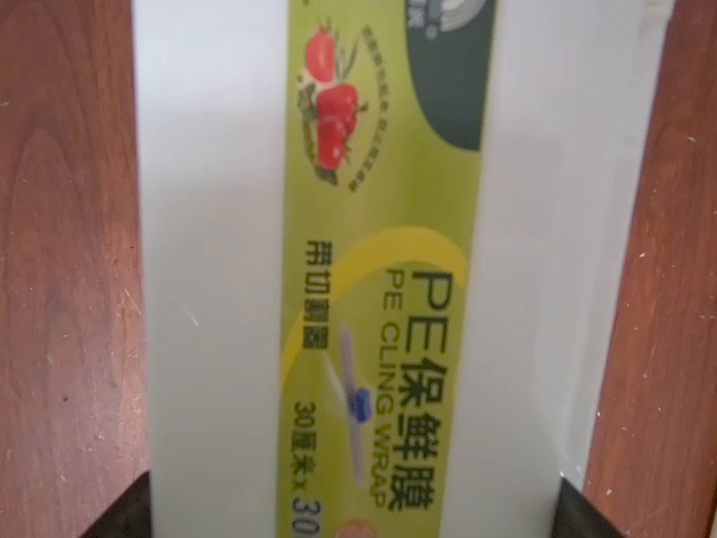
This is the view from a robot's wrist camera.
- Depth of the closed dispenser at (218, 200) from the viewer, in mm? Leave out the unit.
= 62
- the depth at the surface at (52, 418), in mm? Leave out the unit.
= 164
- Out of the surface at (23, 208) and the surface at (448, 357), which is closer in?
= surface at (448, 357)
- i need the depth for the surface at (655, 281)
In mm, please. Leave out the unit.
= 174
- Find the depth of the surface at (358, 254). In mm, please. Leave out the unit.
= 65
